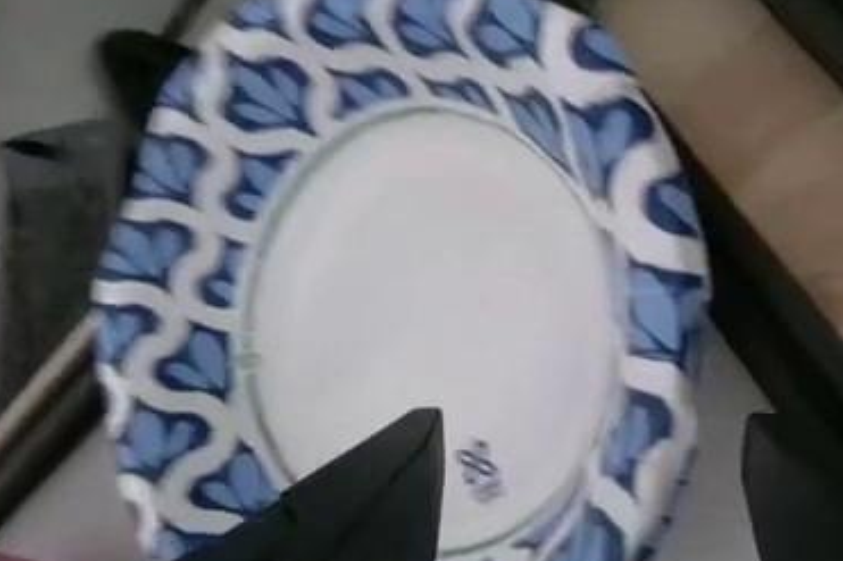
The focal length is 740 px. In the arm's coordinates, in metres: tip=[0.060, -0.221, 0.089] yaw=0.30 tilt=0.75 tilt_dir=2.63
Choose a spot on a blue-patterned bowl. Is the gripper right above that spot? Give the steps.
Blue-patterned bowl: pixel (371, 48)
Where the gripper would land: (680, 451)
Offset right in the picture ≈ -0.082 m
Offset up in the picture ≈ 0.104 m
Picture right, in the arm's axes = (cos(yaw), sin(yaw)) = (cos(0.30), sin(0.30)) = (0.955, 0.296)
Picture up, in the arm's axes = (-sin(yaw), cos(yaw)) = (-0.296, 0.955)
Move = offset right * picture right + offset up * picture up = -0.082 * (0.955, 0.296) + 0.104 * (-0.296, 0.955) = (-0.109, 0.075) m
Goal = tip + move = (0.060, -0.221) + (-0.109, 0.075) = (-0.049, -0.146) m
Distance to move = sqrt((-0.109)^2 + 0.075^2) = 0.132 m
Lined up (within 0.02 m)? 0.132 >= 0.02, so no
